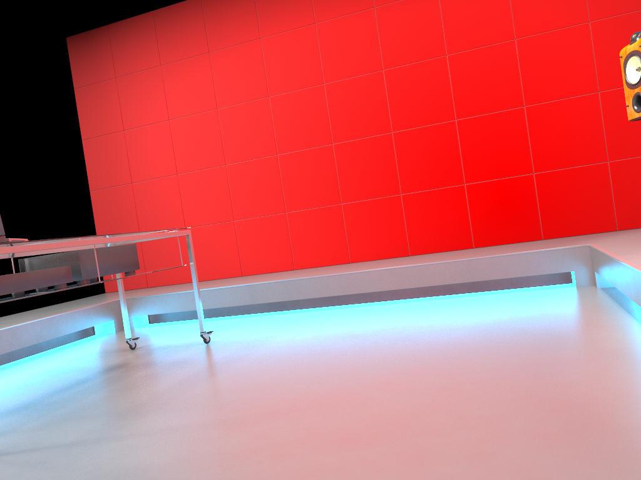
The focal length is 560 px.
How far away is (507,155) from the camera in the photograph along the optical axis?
4.16 m

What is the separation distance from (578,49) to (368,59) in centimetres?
154

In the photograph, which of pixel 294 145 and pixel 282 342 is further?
pixel 294 145

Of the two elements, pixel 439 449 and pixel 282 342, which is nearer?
pixel 439 449

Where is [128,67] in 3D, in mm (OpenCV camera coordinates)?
(-1788, -1602, 5157)

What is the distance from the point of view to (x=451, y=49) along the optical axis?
424cm

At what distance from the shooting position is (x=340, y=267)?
172 inches

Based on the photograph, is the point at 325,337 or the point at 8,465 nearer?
the point at 8,465

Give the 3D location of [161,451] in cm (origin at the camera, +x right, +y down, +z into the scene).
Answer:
(-46, 62, 161)

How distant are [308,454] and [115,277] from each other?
166cm

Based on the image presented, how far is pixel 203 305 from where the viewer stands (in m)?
4.15

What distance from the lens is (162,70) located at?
16.6ft

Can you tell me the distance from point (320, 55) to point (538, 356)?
3.31m

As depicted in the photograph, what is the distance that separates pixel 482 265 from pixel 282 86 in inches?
91.2

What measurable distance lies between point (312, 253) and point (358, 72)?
1533 millimetres

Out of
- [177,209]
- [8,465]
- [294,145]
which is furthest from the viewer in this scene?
[177,209]

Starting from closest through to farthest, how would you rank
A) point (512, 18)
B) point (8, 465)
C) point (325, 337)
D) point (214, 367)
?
1. point (8, 465)
2. point (214, 367)
3. point (325, 337)
4. point (512, 18)

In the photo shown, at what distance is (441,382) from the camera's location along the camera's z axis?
6.16ft

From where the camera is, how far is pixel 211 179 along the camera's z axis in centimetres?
496

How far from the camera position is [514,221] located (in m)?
4.18

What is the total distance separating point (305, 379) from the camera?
7.10 ft

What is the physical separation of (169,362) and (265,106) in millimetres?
2609

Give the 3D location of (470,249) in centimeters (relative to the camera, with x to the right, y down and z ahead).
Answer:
(116, 7, 429)
